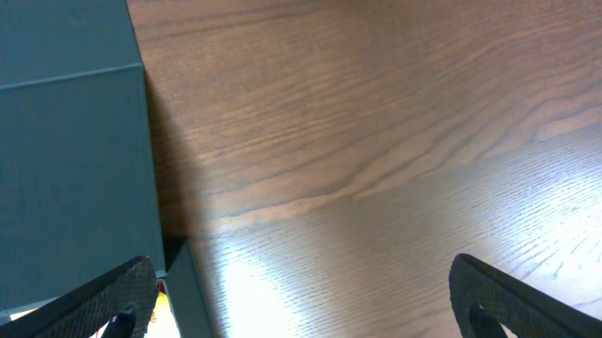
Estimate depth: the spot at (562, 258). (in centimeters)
Approximately 37.8 centimeters.

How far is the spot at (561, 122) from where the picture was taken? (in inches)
13.9 inches, roughly.

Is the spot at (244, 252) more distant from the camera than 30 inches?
no

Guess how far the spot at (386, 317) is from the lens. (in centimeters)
34.8 centimeters.

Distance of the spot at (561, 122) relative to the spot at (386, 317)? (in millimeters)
Around 305 millimeters, point to point.

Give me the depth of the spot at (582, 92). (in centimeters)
Estimated at 35.1 centimeters.

